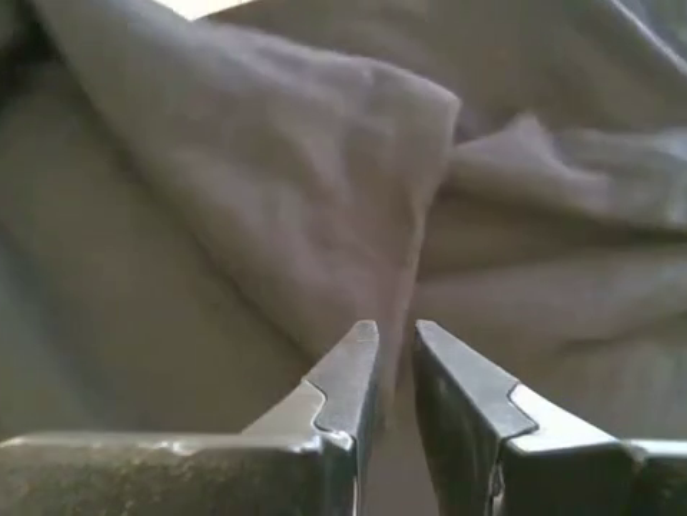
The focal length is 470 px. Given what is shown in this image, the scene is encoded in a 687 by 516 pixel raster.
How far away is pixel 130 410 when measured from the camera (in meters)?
0.19

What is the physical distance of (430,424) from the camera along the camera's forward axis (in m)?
0.09

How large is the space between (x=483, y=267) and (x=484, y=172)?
4.5 cm

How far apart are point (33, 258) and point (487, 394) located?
0.20 meters

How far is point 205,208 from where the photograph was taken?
19.2 centimetres

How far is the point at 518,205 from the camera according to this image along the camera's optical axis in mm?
227

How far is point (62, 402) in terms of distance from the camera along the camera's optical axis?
182 mm

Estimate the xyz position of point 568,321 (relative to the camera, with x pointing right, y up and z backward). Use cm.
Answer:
(10.3, -2.9, -21.2)

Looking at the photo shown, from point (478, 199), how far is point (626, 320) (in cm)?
9.0

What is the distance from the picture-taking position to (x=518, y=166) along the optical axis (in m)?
0.22

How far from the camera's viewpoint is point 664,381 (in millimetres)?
218

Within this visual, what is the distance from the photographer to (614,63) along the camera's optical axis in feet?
0.85

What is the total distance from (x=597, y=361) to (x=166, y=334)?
196 mm

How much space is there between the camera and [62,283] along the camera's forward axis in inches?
7.73

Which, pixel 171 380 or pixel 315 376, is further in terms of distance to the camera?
pixel 171 380

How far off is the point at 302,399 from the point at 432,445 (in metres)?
0.03

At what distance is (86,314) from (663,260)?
27.2 cm

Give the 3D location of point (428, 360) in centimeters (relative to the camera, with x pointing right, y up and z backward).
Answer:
(1.6, -1.9, -8.6)

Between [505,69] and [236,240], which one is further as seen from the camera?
[505,69]

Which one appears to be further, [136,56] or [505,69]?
[505,69]

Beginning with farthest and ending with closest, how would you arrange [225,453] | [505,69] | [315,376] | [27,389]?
[505,69] > [27,389] > [315,376] > [225,453]

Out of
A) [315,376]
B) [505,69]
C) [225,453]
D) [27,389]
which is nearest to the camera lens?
[225,453]

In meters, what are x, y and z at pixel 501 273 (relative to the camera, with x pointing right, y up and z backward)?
(0.075, -0.007, -0.221)
